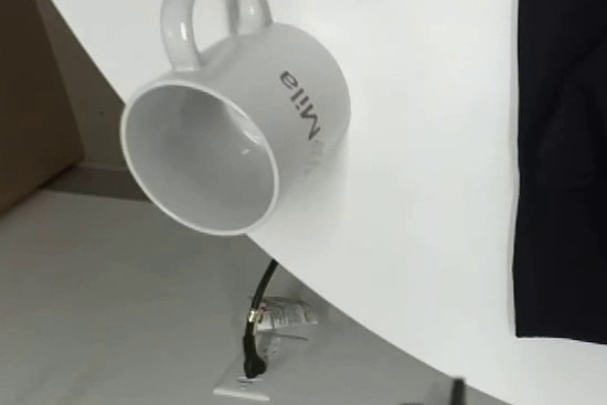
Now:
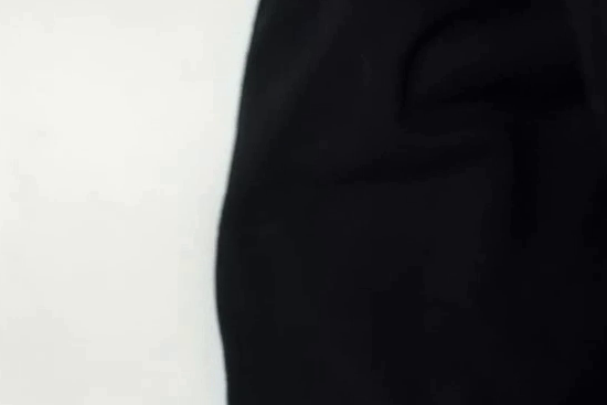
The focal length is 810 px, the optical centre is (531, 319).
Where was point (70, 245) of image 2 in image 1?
out of view
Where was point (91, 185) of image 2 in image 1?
out of view
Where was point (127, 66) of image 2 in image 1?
out of view
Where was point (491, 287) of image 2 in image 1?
out of view
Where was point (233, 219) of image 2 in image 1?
out of view
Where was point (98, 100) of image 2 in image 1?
out of view
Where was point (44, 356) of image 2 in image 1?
out of view
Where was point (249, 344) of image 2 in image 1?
out of view
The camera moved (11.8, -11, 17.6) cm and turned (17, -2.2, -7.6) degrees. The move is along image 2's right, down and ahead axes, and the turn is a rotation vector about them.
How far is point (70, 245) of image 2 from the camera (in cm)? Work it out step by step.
Same point in image 1: out of view, so can't triangulate
Estimated depth ≈ 25.1 cm
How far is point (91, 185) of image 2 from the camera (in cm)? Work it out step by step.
Same point in image 1: out of view, so can't triangulate
Estimated depth ≈ 24.2 cm
